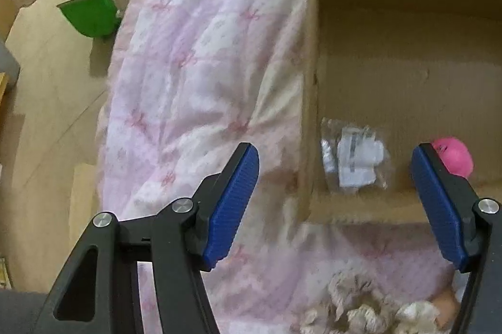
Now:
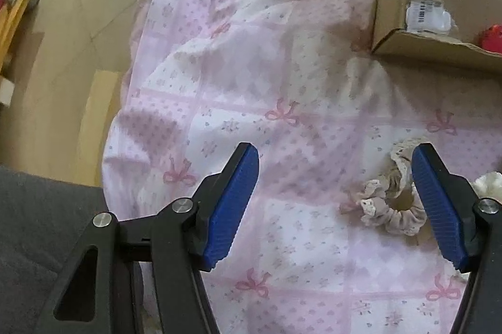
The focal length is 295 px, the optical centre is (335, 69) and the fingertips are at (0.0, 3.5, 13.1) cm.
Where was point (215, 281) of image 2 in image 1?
out of view
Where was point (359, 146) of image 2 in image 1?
[301, 279]
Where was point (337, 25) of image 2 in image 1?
[268, 173]
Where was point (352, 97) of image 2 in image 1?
[290, 239]
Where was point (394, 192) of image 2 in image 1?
[333, 317]
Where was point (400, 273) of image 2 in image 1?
out of view
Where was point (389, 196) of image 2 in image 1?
[330, 320]
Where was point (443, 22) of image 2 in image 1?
[374, 155]
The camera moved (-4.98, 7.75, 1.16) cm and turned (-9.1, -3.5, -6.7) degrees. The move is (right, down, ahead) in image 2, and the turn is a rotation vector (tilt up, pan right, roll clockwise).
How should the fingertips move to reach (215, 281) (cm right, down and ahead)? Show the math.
Same point in image 1: out of view, so can't triangulate
Estimated depth ≈ 14.7 cm
Right of the camera ≈ -8.0 cm
Down from the camera ≈ 14.2 cm
From the fingertips = (right, down, depth) - fingertips = (-8.0, 14.2, 14.7) - (0.0, 3.5, 13.1) = (-8.0, 10.7, 1.6) cm
Between the fingers? no
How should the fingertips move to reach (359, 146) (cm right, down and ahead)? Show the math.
Same point in image 1: (301, 279)
Lens distortion: too large to triangulate
Estimated depth ≈ 20.4 cm
Right of the camera = (x - centre x) · depth / focal length = (359 - 335) · 20.4 / 295 = 1.7 cm
Down from the camera = (y - centre y) · depth / focal length = (146 - 69) · 20.4 / 295 = 5.3 cm
From the fingertips = (right, down, depth) - fingertips = (1.7, 5.3, 20.4) - (0.0, 3.5, 13.1) = (1.7, 1.8, 7.3) cm
Between the fingers? no
